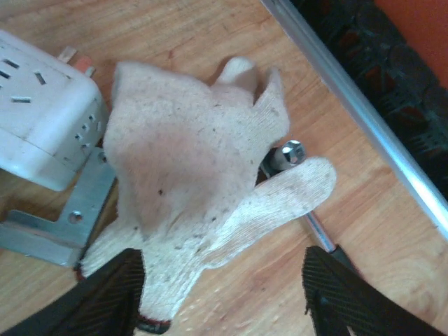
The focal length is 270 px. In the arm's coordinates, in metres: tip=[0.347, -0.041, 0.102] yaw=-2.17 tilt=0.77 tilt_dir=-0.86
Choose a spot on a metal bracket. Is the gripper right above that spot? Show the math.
Metal bracket: at (63, 224)
Where the gripper would land: (197, 252)
Error right in the image ~ -0.078 m
Error up in the image ~ 0.017 m
Image right, in the arm's axes = (cos(yaw), sin(yaw)) = (cos(-2.17), sin(-2.17)) = (-0.564, -0.826)
Image up, in the arm's axes = (-sin(yaw), cos(yaw)) = (0.826, -0.564)
Move = error right * image right + error up * image up = -0.078 * (-0.564, -0.826) + 0.017 * (0.826, -0.564) = (0.058, 0.055) m
Target = tip + move = (0.347, -0.041) + (0.058, 0.055) = (0.405, 0.014) m
Distance to move = sqrt(0.058**2 + 0.055**2) = 0.080 m
Lined up (within 0.02 m)? 0.080 >= 0.02, so no
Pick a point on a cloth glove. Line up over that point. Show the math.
Cloth glove: at (203, 176)
Where the gripper would land: (197, 252)
Error right in the image ~ 0.000 m
Error up in the image ~ 0.043 m
Image right, in the arm's axes = (cos(yaw), sin(yaw)) = (cos(-2.17), sin(-2.17)) = (-0.564, -0.826)
Image up, in the arm's axes = (-sin(yaw), cos(yaw)) = (0.826, -0.564)
Move = error right * image right + error up * image up = 0.000 * (-0.564, -0.826) + 0.043 * (0.826, -0.564) = (0.036, -0.024) m
Target = tip + move = (0.347, -0.041) + (0.036, -0.024) = (0.383, -0.065) m
Distance to move = sqrt(0.036**2 + (-0.024)**2) = 0.043 m
Lined up before moving (within 0.02 m)? 0.043 >= 0.02, so no
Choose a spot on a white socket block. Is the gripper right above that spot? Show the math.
White socket block: at (35, 113)
Where the gripper would land: (197, 252)
Error right in the image ~ -0.081 m
Error up in the image ~ 0.064 m
Image right, in the arm's axes = (cos(yaw), sin(yaw)) = (cos(-2.17), sin(-2.17)) = (-0.564, -0.826)
Image up, in the arm's axes = (-sin(yaw), cos(yaw)) = (0.826, -0.564)
Move = error right * image right + error up * image up = -0.081 * (-0.564, -0.826) + 0.064 * (0.826, -0.564) = (0.099, 0.031) m
Target = tip + move = (0.347, -0.041) + (0.099, 0.031) = (0.446, -0.010) m
Distance to move = sqrt(0.099**2 + 0.031**2) = 0.104 m
Lined up (within 0.02 m)? 0.104 >= 0.02, so no
